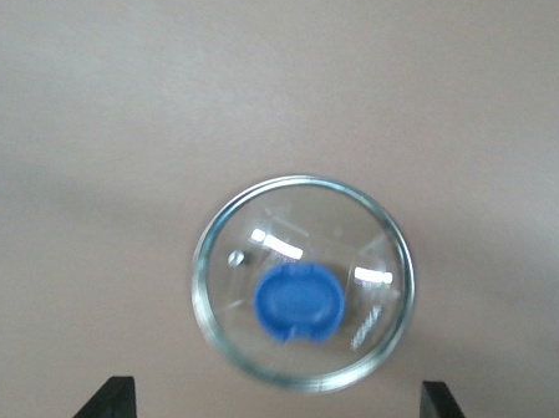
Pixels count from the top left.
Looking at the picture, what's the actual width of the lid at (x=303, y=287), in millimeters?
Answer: Approximately 172 millimeters
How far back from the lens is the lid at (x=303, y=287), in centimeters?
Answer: Approximately 32.4 centimeters
